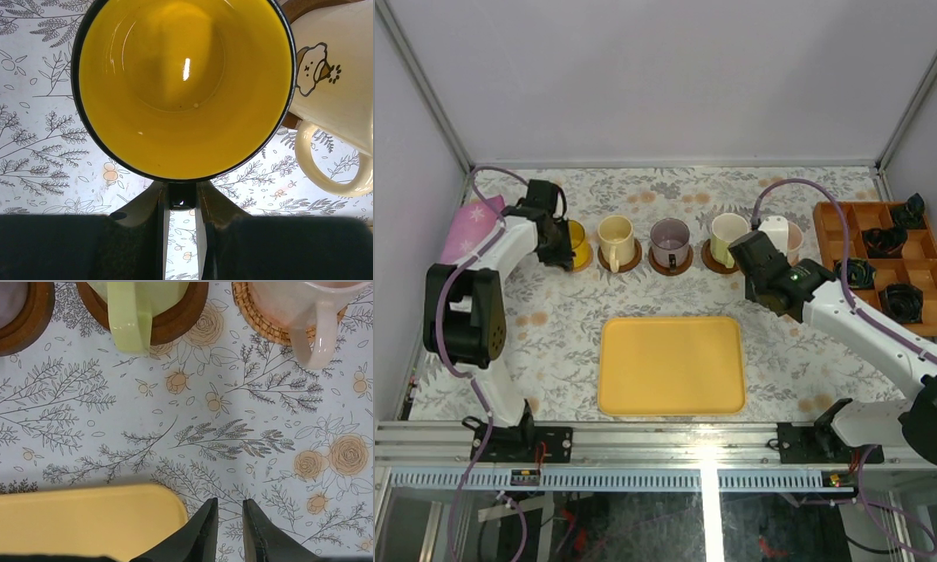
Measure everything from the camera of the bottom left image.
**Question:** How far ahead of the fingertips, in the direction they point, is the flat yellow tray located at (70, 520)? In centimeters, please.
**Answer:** 6.0 cm

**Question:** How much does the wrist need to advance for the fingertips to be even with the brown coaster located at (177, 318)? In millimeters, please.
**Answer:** 181 mm

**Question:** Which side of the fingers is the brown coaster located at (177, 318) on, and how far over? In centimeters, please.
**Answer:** left by 4.5 cm

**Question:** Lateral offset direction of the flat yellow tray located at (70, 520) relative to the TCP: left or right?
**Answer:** left

